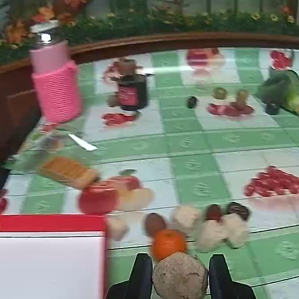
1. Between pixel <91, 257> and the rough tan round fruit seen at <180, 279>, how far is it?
6.0 in
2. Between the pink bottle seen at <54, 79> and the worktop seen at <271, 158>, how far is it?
14.4 in
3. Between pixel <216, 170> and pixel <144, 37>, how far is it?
42.6 in
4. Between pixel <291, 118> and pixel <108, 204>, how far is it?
14.1 in
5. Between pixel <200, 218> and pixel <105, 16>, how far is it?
48.9 in
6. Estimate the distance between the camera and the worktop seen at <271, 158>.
13.5 in
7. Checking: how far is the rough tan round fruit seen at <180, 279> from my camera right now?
4.1 in
